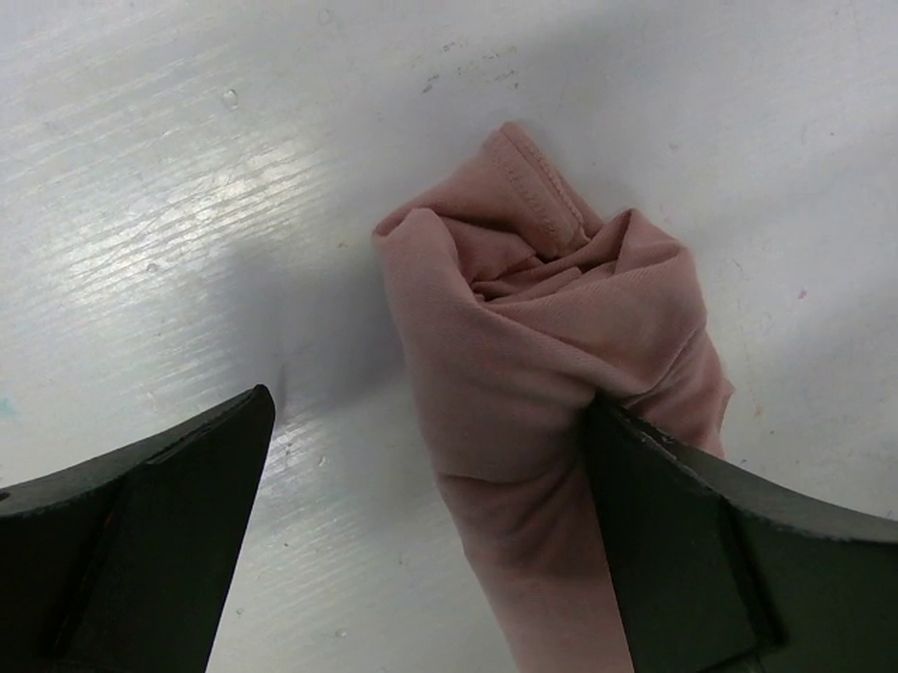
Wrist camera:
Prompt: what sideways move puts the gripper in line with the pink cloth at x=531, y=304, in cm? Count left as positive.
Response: -2.5

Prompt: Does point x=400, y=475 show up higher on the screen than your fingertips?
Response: no

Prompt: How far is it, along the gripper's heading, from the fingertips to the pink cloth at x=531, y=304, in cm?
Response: 0.6

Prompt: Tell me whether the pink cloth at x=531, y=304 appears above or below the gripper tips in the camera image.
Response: above

